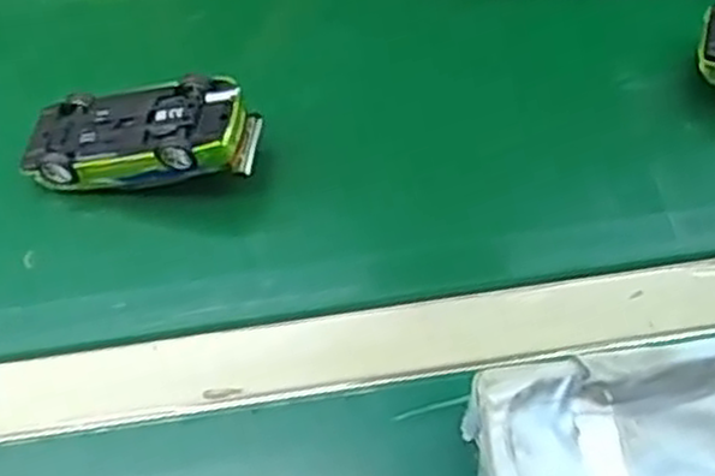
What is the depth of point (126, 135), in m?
0.48
